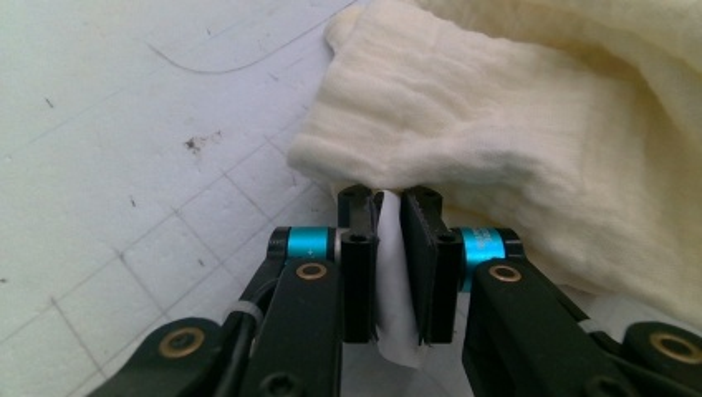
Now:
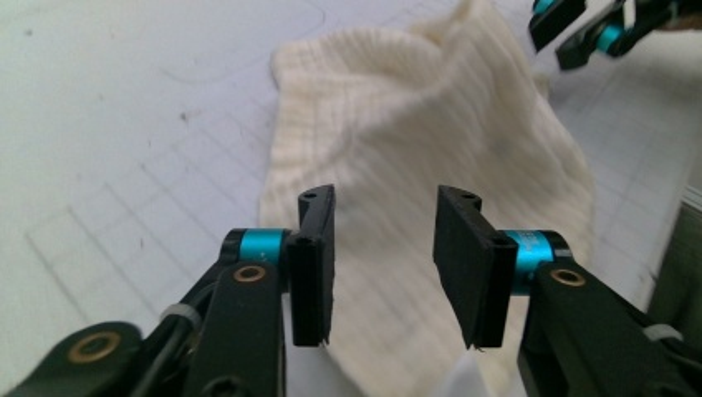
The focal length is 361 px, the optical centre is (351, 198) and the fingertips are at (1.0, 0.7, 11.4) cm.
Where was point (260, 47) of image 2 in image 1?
[314, 5]
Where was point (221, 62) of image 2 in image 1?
[250, 33]
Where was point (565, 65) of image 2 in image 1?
out of view
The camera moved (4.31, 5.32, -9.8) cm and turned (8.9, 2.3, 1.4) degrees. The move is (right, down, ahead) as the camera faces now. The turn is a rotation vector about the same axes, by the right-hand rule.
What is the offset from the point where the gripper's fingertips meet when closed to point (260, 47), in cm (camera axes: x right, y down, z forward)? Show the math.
Match in image 1: (314, 5)
Lens distortion: small
Corrected for the turn = (314, 5) rotated by (-8.9, -2.3, -1.4) degrees = (298, 72)
Disparity in x = 298 - 260 = 38 px
Pixels from centre = 298 - 351 = -53 px
Depth = (focal length * move right - pixels from centre * move ahead) / disparity = (361 * 4.31 - (-53) * (-9.8)) / 38 = (1555.91 - 519.4) / 38 = 1036.51 / 38 = 27.3 cm
Right of the camera = (x - centre x) * depth / focal length = (260 - 351) * 27.3 / 361 = -6.9 cm
Down from the camera = (y - centre y) * depth / focal length = (47 - 198) * 27.3 / 361 = -11.4 cm
Offset = (right, down, depth) - fingertips = (-6.9, -11.4, 27.3) - (1.0, 0.7, 11.4) = (-7.9, -12.1, 15.9) cm
If I closed now, would that point be between the fingertips? no
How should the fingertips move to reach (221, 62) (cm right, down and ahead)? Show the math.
Match in image 1: (250, 33)
Lens distortion: small
Corrected for the turn = (250, 33) rotated by (-8.9, -2.3, -1.4) degrees = (237, 98)
Disparity in y = 98 - 62 = 36 px
Pixels from centre = 98 - 198 = -100 px
Depth = (focal length * move down - pixels from centre * move ahead) / disparity = (361 * 5.32 - (-100) * (-9.8)) / 36 = (1920.52 - 980) / 36 = 940.52 / 36 = 26.1 cm
Right of the camera: about -9.5 cm
Down from the camera: about -10.0 cm
Offset = (right, down, depth) - fingertips = (-9.5, -10.0, 26.1) - (1.0, 0.7, 11.4) = (-10.5, -10.7, 14.7) cm
If I closed now, would that point be between the fingertips? no
